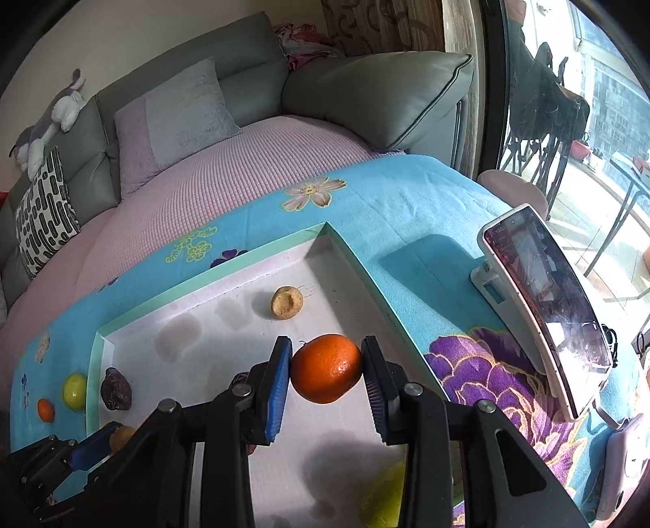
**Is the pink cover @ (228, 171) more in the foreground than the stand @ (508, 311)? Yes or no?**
No.

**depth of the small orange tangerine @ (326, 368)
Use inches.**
4.0 inches.

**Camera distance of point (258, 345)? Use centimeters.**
18.7 centimeters.

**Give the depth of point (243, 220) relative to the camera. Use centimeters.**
29.9 centimeters.

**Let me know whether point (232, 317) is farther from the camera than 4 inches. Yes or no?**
Yes.

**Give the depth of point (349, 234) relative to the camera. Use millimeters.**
247 millimeters.

